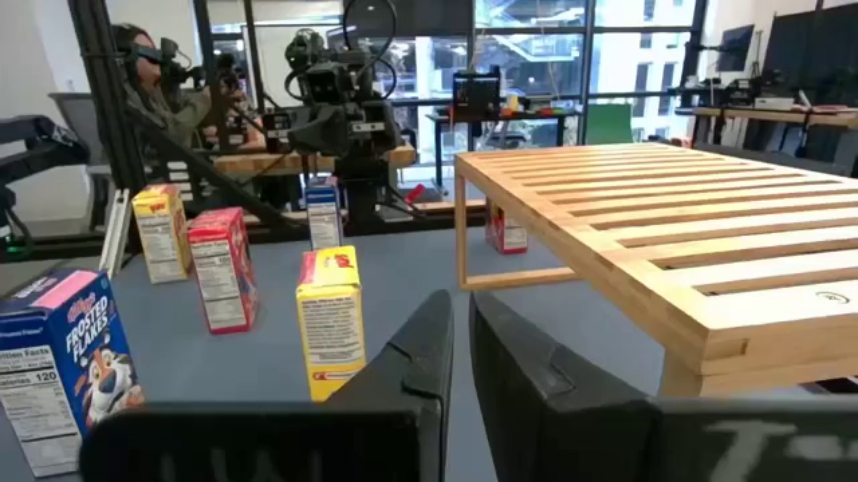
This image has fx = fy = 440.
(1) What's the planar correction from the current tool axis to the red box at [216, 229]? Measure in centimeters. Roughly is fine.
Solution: 22 cm to the left and 9 cm down
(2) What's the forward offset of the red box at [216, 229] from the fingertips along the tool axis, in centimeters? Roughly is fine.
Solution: Roughly 32 cm
